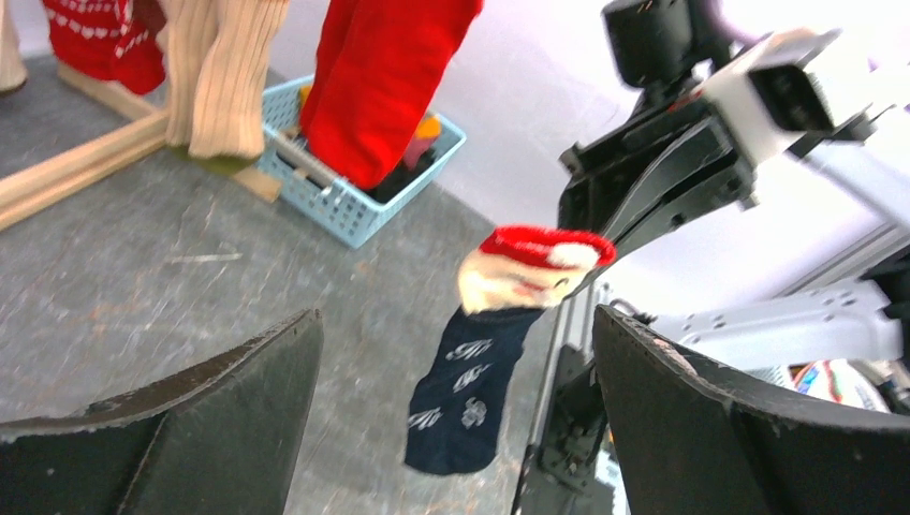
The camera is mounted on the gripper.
- jaw tips to the tan striped sock near (229, 81) forward along the approach axis: 11.7 inches
- gap fingertips the blue basket near (326, 199): 16.9 inches
- the tan striped sock near (229, 81) left/right of gripper: left
